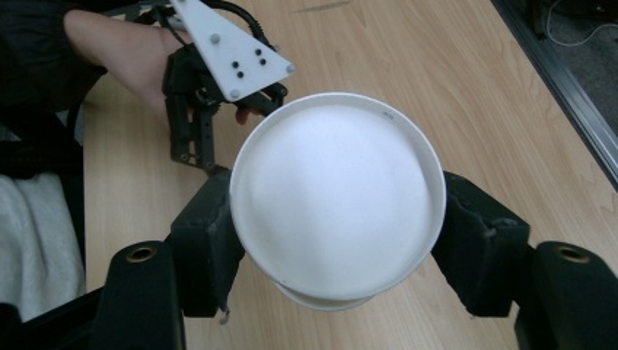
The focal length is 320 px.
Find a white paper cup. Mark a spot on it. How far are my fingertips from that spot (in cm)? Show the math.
Where the fingertips would meet: at (333, 199), depth ≈ 11.2 cm
White paper cup: at (337, 190), depth ≈ 7.9 cm
Ahead = object depth − fingertip depth = 7.9 − 11.2 = -3.3 cm
Right of the fingertips ≈ -0.2 cm
Down from the fingertips ≈ -0.5 cm
Distance = √(ahead² + right² + down²) = √((-3.3)² + (-0.2)² + (-0.5)²) = 3.3 cm
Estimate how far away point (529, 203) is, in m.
0.358
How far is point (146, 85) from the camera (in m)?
0.261
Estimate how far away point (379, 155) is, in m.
0.081
